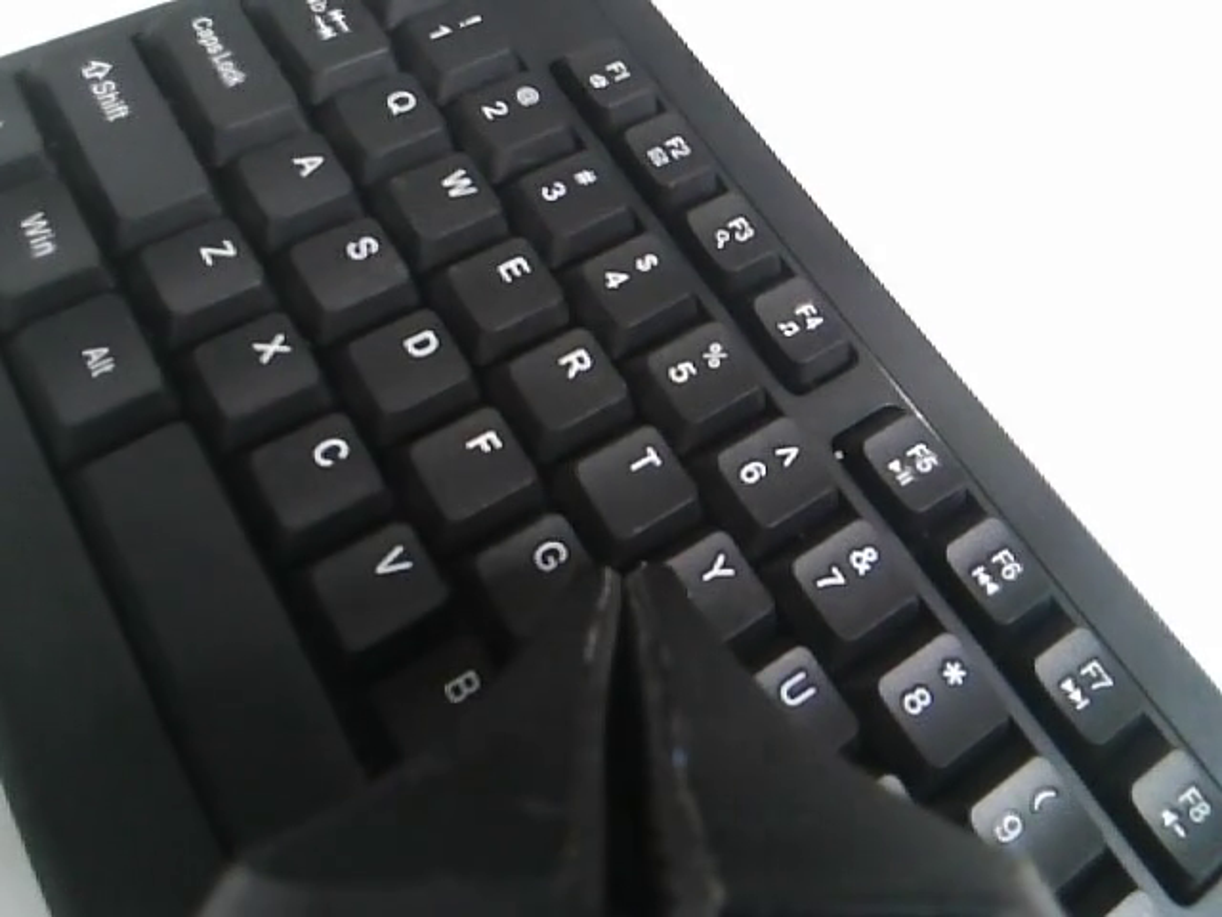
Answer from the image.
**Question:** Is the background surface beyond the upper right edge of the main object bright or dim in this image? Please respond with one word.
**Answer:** Bright

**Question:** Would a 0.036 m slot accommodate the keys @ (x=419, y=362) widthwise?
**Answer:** yes

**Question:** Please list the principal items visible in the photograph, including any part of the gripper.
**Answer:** A keyboard and two gripper fingers

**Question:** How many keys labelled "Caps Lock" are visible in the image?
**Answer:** There is one key labelled "Caps Lock" visible.

